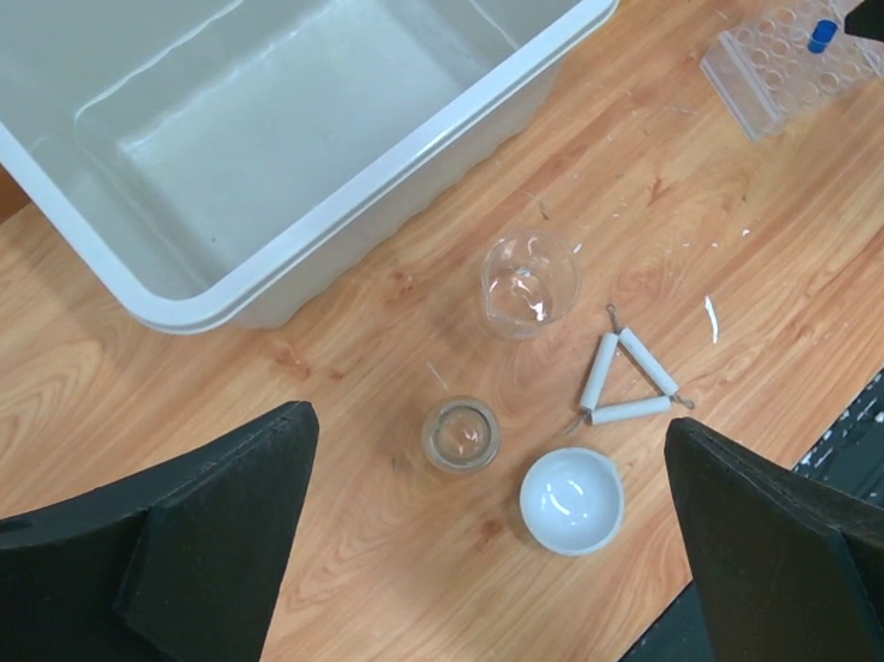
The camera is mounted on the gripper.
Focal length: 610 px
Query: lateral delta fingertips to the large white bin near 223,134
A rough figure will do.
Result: 19 cm to the left
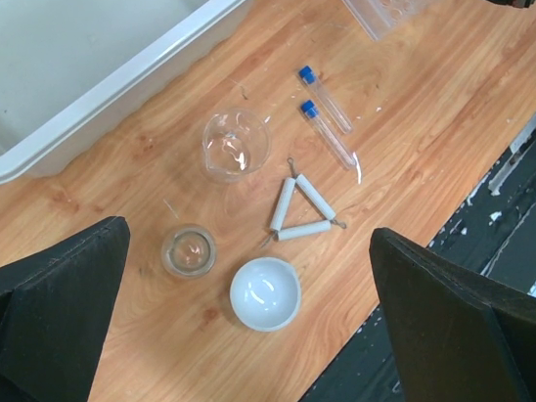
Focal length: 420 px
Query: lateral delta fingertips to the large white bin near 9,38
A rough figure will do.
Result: 23 cm to the left
